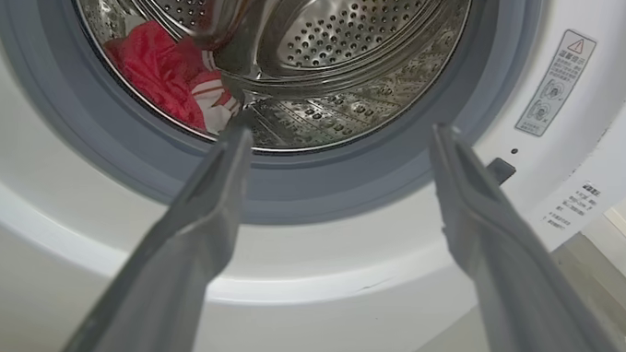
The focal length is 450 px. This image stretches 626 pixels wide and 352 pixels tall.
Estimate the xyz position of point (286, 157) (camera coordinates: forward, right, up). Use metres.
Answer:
(0.436, -0.025, 0.018)

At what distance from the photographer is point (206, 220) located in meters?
0.087

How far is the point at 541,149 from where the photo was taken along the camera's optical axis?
0.345 meters

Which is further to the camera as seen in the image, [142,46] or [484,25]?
[142,46]

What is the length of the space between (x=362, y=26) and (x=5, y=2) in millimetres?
508

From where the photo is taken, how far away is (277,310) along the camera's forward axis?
0.439 meters

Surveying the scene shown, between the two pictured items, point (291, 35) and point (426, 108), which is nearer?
point (426, 108)

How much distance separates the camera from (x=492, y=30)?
286 mm

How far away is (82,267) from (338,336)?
24.2 centimetres

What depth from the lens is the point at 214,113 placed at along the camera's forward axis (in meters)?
0.551

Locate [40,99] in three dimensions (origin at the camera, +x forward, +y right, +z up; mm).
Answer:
(315, -185, 53)

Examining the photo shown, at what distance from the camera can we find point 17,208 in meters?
0.370

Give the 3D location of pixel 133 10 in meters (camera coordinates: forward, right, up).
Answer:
(0.650, -0.262, 0.240)

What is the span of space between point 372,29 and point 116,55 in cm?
39.3

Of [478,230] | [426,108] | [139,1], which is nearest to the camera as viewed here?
[478,230]

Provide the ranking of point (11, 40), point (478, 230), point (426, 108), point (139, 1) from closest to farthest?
point (478, 230) → point (11, 40) → point (426, 108) → point (139, 1)

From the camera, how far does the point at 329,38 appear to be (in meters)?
0.700

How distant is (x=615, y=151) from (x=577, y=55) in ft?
0.279

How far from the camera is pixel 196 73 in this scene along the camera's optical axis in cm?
55.5

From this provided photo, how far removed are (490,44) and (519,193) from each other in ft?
0.459

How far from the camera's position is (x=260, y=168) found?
1.389 ft

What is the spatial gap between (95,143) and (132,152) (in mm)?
26
